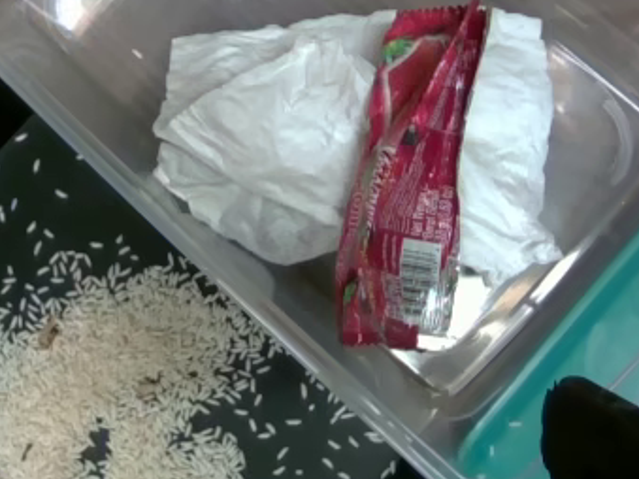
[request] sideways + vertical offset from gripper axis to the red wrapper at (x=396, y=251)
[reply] right: 56 millimeters; down: 57 millimeters
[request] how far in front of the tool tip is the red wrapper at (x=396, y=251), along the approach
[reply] about 133 millimeters
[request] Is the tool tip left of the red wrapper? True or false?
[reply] true
